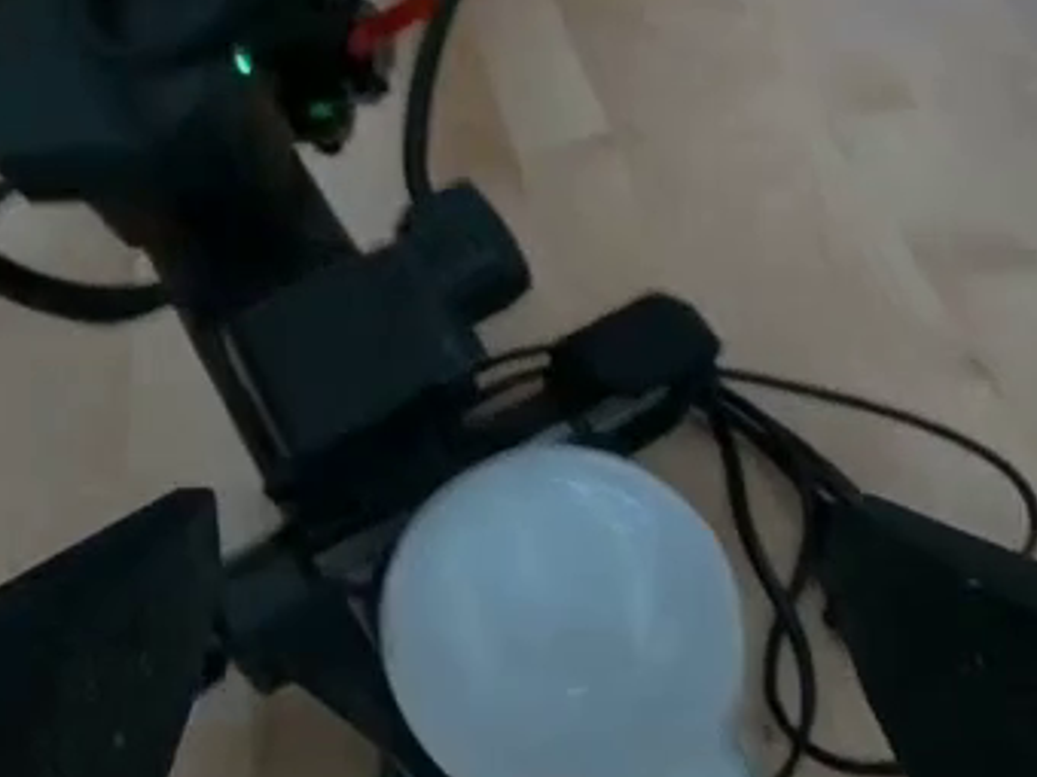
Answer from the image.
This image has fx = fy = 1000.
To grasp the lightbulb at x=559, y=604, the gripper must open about 6 cm.
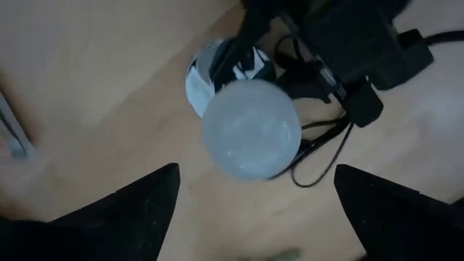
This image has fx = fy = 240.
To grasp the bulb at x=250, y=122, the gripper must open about 6 cm.
